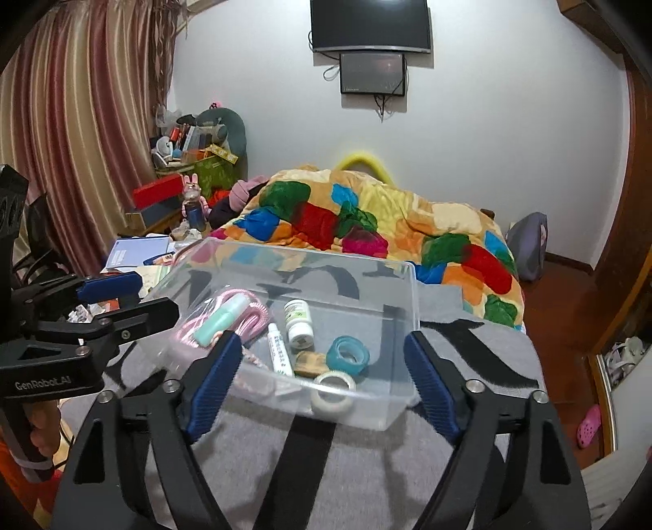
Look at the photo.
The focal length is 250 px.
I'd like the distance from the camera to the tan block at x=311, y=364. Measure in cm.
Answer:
22.6cm, roughly.
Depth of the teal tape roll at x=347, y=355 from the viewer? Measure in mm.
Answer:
Around 230mm.
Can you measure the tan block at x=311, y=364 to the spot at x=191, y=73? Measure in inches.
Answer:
About 91.6in, straight-line.
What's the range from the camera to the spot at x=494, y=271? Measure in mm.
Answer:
Somewhere near 531mm.
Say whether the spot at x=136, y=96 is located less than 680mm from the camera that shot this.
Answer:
No
